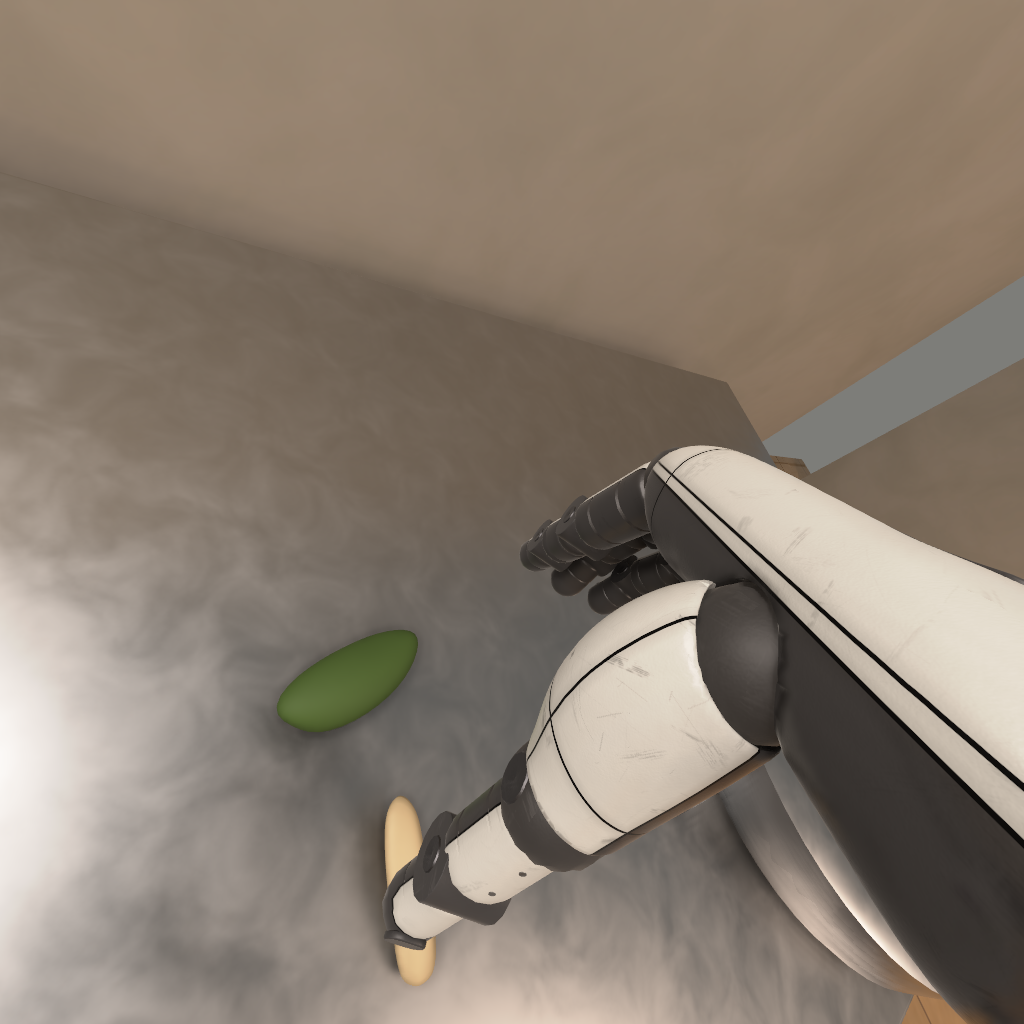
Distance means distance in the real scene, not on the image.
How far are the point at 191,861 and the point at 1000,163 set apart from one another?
1.792m

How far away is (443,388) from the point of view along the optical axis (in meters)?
0.667

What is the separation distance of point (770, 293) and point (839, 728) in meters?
1.456

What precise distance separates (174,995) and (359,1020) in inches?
4.52

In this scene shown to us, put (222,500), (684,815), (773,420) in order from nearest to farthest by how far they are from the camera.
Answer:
(222,500) → (684,815) → (773,420)

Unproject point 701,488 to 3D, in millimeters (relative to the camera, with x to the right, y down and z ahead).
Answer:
(50, -6, 131)

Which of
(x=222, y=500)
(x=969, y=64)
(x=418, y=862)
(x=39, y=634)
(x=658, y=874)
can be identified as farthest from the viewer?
(x=969, y=64)

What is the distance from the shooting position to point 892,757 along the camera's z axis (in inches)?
2.62

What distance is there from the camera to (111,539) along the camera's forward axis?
37.5 cm

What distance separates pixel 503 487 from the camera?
640 millimetres

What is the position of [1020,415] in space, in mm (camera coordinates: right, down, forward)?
(2791, -530, 2736)

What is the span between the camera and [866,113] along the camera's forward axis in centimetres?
87.4

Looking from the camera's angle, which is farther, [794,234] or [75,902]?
[794,234]

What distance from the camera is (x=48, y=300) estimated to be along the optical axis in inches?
17.05

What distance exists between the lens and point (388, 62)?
60.1 centimetres

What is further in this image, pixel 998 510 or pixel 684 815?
pixel 998 510

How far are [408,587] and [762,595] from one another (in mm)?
429

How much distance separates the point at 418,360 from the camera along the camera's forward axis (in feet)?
2.184

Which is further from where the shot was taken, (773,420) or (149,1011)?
(773,420)

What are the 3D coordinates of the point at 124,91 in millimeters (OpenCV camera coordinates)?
(-428, -465, 551)

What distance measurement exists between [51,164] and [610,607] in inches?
32.15

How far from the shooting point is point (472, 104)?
2.195ft

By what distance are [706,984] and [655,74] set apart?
1.092 m
